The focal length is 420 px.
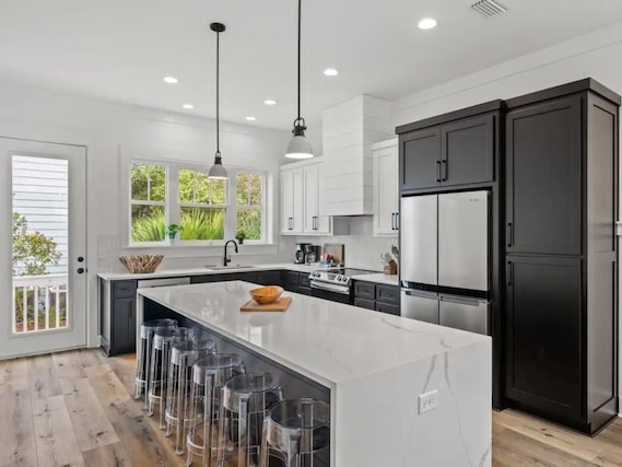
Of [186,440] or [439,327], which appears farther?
[186,440]

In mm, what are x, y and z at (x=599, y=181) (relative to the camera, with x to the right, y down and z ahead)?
(2002, -364, 2876)

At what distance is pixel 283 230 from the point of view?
6414 mm

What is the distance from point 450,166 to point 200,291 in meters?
2.27

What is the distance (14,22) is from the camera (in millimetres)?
3202

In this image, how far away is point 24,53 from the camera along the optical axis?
3.74 m

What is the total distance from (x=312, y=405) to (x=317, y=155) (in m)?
4.65

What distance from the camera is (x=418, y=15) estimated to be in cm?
300

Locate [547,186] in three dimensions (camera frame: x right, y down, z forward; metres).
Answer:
(1.68, -0.33, 2.96)

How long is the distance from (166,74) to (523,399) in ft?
13.9

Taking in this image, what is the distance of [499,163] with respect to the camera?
125 inches

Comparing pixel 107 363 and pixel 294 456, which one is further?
pixel 107 363

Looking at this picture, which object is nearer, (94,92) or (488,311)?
(488,311)

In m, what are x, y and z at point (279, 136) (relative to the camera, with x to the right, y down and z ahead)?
(-0.48, -1.48, 6.45)

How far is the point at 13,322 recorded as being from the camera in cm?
458

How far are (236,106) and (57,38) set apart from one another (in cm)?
208

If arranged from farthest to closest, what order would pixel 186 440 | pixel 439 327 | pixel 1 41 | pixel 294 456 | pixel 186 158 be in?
pixel 186 158 > pixel 1 41 > pixel 186 440 > pixel 439 327 > pixel 294 456

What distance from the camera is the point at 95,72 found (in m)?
4.17

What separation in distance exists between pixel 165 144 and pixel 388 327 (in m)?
4.34

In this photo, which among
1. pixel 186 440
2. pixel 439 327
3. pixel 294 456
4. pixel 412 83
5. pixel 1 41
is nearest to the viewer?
pixel 294 456

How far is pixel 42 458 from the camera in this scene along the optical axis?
8.52 feet

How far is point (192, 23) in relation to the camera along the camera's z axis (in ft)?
10.4

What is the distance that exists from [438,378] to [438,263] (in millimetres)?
1973
